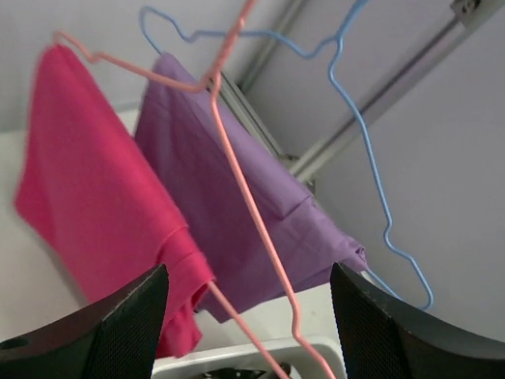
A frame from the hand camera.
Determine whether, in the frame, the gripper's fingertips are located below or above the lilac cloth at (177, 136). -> below
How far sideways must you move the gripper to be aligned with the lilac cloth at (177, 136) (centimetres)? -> left by 7.9
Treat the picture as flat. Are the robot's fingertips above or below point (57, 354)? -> above
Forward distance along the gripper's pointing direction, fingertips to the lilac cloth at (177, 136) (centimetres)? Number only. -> 25.6
